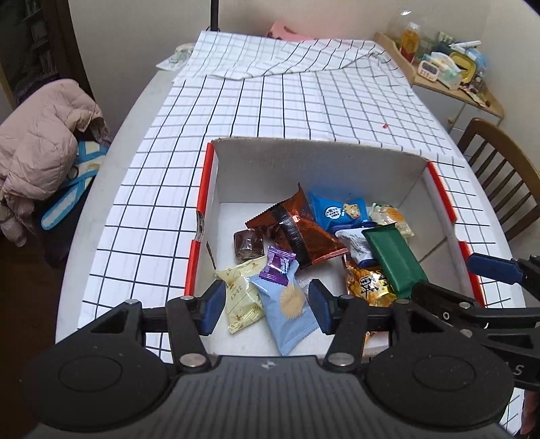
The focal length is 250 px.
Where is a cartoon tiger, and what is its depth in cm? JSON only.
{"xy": [353, 211], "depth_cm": 30.4}
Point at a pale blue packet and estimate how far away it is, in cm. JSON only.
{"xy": [290, 311], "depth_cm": 23.6}
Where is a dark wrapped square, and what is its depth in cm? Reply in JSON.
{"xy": [248, 243], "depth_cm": 28.2}
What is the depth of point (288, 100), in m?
0.50
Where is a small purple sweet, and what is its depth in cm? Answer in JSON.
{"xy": [278, 263], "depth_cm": 24.5}
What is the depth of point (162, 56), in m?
0.80
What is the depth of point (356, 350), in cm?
6.3
